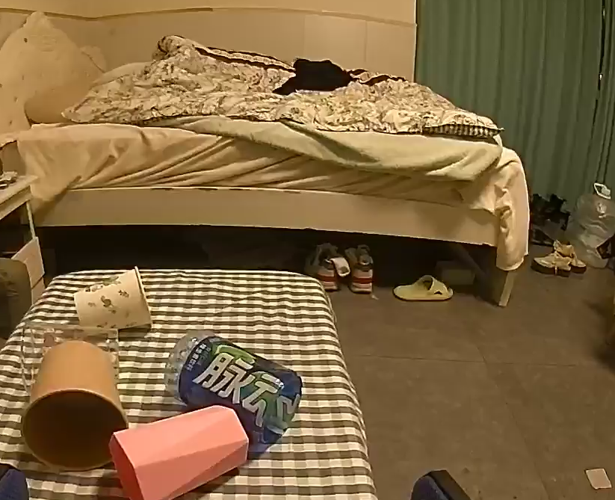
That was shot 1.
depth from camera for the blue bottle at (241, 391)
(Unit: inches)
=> 14.0
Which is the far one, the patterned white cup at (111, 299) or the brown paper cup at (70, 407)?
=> patterned white cup
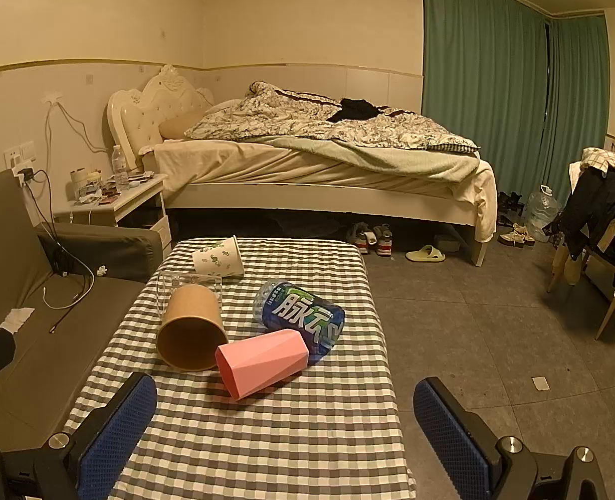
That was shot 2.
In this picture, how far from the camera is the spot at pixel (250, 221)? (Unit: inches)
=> 75.1
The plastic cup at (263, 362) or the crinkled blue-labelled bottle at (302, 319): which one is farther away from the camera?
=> crinkled blue-labelled bottle
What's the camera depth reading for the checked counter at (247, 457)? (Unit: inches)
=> 10.0
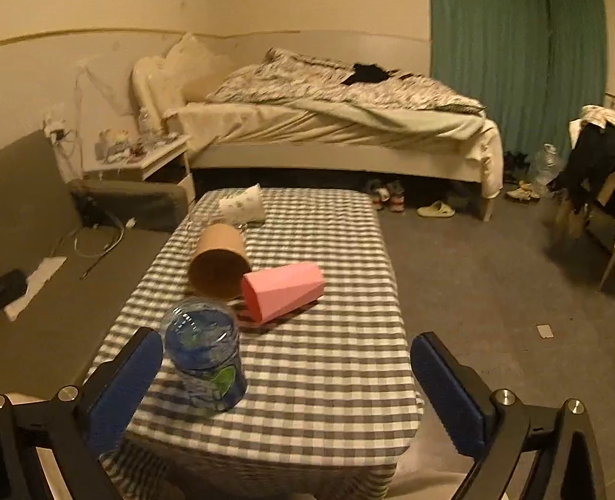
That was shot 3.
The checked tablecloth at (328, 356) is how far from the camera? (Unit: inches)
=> 13.2
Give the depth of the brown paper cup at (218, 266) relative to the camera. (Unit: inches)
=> 17.1
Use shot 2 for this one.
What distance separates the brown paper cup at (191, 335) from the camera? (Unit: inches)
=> 15.2
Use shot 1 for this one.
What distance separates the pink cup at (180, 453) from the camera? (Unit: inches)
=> 11.5
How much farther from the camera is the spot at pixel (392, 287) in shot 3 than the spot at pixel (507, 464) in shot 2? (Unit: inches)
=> 15.0
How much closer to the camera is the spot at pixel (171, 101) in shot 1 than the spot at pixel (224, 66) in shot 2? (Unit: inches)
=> 40.0
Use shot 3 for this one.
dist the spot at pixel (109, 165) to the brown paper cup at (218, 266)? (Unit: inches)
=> 43.1
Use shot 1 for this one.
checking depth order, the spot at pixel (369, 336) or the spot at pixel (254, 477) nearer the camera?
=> spot at pixel (254, 477)
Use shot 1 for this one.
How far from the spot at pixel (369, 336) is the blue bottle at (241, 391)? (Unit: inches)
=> 46.0
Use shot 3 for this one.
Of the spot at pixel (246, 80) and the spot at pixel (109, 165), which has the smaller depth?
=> spot at pixel (109, 165)
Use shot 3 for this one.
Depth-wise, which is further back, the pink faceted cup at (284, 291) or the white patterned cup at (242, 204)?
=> white patterned cup
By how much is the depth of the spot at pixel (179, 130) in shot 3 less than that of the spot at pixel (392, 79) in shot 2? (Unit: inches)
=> 41.6
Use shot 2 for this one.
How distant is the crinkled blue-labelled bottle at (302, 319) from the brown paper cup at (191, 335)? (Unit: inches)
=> 6.1
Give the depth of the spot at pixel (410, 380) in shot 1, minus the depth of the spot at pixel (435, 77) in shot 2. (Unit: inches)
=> -48.8
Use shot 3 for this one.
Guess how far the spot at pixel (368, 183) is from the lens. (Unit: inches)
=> 69.3
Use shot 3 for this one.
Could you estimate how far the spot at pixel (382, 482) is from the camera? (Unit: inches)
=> 9.5
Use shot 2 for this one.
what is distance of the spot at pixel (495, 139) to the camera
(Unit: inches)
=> 107.8
